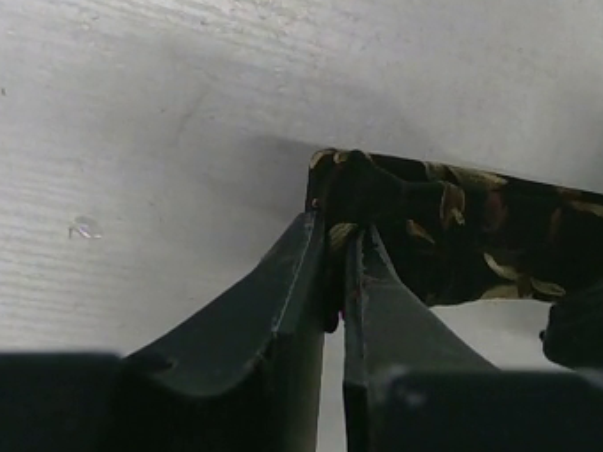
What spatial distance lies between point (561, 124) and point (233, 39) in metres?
0.107

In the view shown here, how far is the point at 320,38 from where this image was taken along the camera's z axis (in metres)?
0.197

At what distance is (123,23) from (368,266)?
11.2 centimetres

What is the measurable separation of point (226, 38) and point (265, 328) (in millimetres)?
124

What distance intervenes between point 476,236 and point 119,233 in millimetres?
101

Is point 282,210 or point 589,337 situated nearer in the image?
point 589,337

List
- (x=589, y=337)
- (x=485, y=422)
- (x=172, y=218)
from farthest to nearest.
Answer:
(x=172, y=218) → (x=589, y=337) → (x=485, y=422)

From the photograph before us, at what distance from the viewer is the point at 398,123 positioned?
0.680ft

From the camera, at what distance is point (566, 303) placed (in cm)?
19.0

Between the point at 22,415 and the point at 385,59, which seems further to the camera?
the point at 385,59

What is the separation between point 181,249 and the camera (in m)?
0.205

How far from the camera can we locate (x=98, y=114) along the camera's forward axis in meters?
0.192

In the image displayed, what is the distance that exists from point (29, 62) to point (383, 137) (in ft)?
0.329

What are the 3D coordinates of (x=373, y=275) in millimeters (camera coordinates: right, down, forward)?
(11, 8, 109)

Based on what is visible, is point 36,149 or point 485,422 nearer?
point 485,422

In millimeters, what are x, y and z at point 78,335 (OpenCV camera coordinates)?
(-62, 30, 206)

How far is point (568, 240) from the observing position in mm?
212

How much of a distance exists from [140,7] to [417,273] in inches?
4.08

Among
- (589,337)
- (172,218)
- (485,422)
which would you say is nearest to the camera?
(485,422)

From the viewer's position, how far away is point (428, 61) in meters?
0.204

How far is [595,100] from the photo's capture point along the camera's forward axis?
0.217 meters

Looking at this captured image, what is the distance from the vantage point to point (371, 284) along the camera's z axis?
0.344 feet

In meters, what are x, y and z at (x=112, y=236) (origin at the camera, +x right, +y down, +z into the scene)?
(-0.052, 0.003, 0.201)
